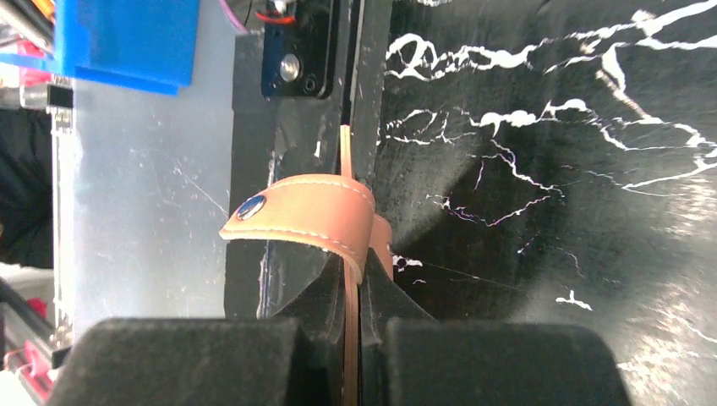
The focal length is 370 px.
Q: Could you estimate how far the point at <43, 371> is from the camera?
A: 65.0 cm, roughly.
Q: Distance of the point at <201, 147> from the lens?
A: Looks like 36.5 cm.
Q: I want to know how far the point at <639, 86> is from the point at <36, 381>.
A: The distance is about 95.0 cm.
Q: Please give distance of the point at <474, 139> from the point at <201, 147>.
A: It's about 27.1 cm.
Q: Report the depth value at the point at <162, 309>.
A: About 42.7 cm from the camera.
